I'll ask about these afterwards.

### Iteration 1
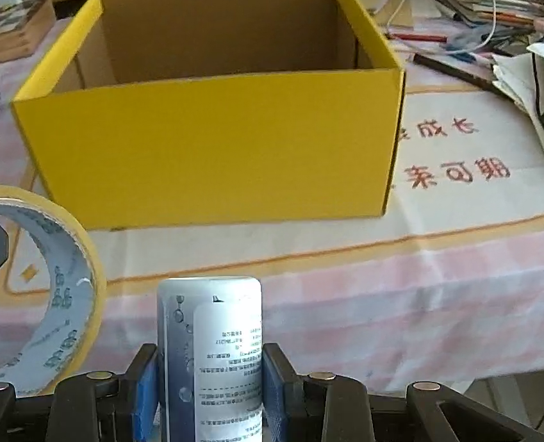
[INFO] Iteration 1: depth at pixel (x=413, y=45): 54.3 centimeters

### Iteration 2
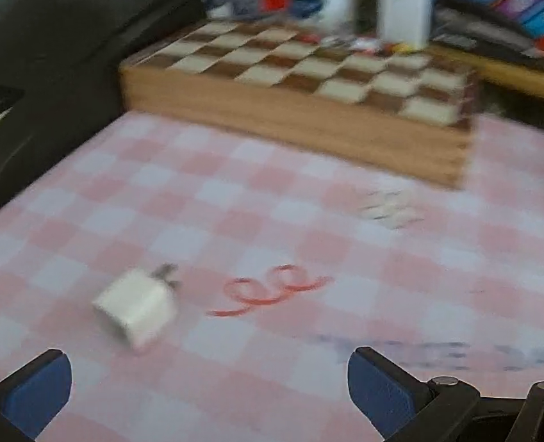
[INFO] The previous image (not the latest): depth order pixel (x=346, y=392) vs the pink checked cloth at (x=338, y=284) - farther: The pink checked cloth at (x=338, y=284)
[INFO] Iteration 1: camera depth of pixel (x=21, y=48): 57.0 centimeters
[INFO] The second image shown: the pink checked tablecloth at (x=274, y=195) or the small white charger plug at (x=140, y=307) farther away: The pink checked tablecloth
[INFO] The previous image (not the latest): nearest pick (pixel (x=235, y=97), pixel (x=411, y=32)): Pixel (x=235, y=97)
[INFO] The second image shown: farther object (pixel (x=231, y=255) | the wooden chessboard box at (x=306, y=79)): The wooden chessboard box at (x=306, y=79)
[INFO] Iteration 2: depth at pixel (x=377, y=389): 11.3 centimeters
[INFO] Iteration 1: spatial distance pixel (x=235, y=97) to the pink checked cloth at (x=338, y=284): 13.2 centimeters
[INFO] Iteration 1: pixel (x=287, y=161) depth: 29.7 centimeters
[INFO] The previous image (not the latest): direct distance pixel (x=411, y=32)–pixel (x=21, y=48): 52.6 centimeters
